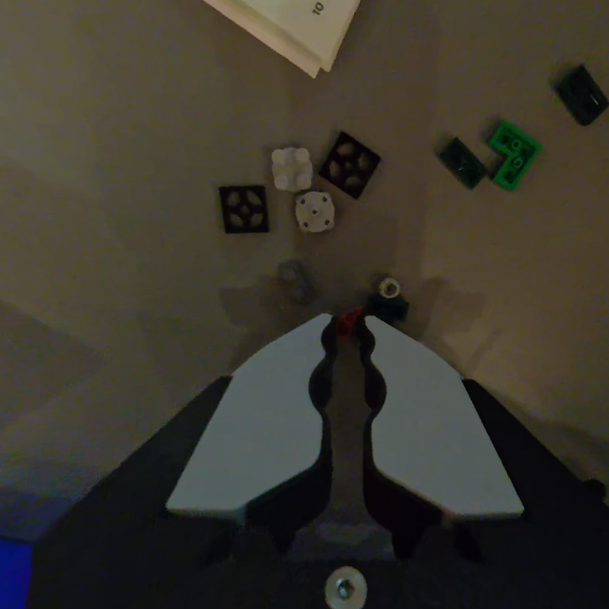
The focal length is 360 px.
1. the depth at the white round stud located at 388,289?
about 140 millimetres
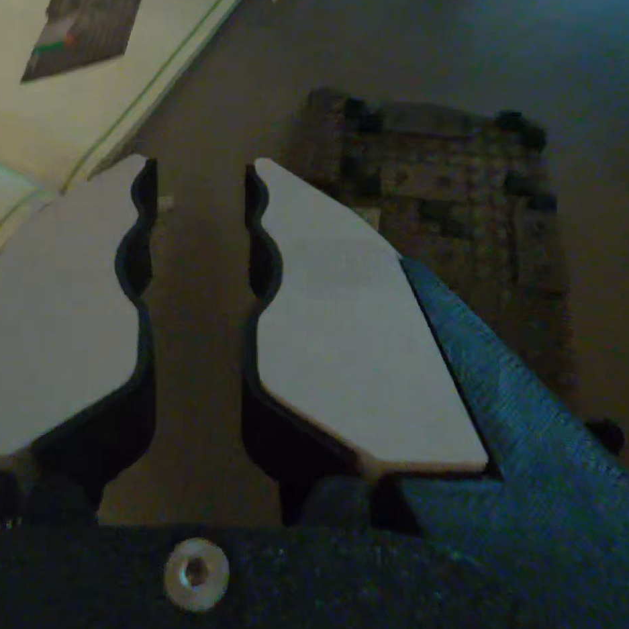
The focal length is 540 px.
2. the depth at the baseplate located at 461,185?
about 225 millimetres
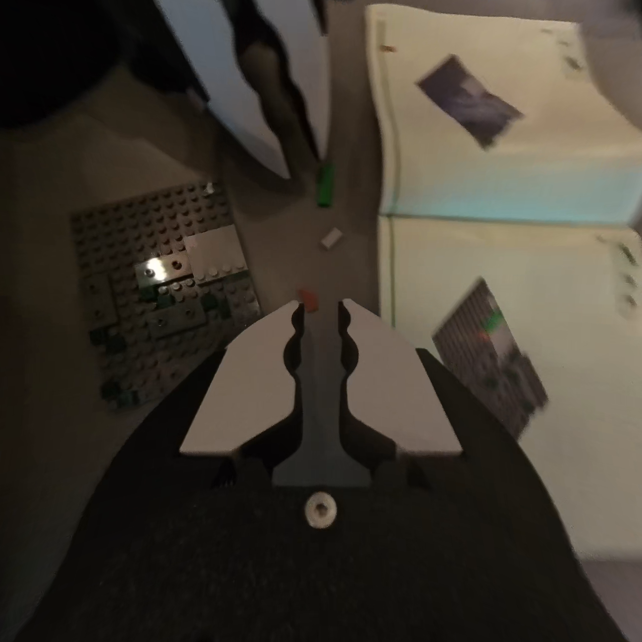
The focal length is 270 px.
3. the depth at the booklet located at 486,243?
about 181 millimetres
